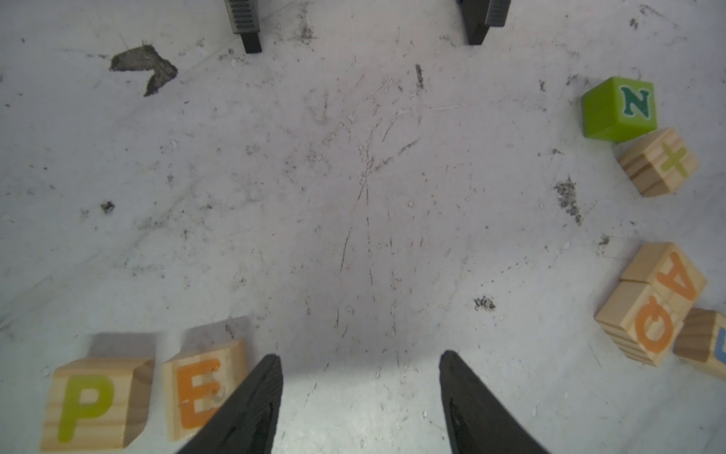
> how much to nudge the hand left or right for the green cube
No need to be exact.
right 152 mm
> To have my jaws aim straight at the green cube, which way in my camera view: up or down?
up
> Along the approach direction, how far must the gripper still advance to reach the green cube? No need to be exact.
102 mm
> Sideways move to line up with the block at <96, 412>, please. No need to be exact.
left 106 mm
> Find how much the block at <96, 412> is above or below the end effector axis, per the wrist camera. No need to be exact.
down 22 mm
